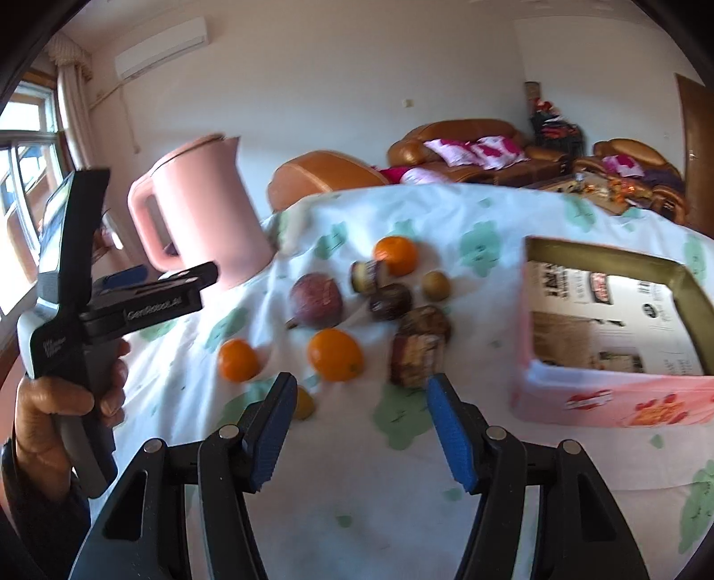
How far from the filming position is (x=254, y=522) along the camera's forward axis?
11.3 centimetres

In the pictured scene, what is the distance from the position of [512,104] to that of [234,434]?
14.777 ft

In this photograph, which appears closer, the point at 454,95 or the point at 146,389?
the point at 146,389

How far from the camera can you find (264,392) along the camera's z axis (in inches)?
7.67

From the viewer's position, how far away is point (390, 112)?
7.201 ft

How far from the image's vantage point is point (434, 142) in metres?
2.11

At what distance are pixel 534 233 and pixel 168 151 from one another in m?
2.44

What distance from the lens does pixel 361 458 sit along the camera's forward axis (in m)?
0.14

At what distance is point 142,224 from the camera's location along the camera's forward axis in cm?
31.5

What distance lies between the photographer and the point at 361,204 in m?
0.34

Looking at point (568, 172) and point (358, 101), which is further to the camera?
point (568, 172)

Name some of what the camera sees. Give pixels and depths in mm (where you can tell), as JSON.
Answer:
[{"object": "dull purple passion fruit", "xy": [316, 299], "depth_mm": 214}, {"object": "open pink cardboard box", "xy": [616, 312]}, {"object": "round orange mandarin", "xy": [334, 354], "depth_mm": 179}]

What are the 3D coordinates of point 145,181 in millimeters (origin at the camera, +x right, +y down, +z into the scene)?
(-314, -184, 276)

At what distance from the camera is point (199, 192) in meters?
0.29

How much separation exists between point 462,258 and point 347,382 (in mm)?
176

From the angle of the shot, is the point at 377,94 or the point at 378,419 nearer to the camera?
the point at 378,419

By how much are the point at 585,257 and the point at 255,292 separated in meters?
0.37

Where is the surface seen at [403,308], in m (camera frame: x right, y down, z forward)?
(0.034, 0.001, 0.218)
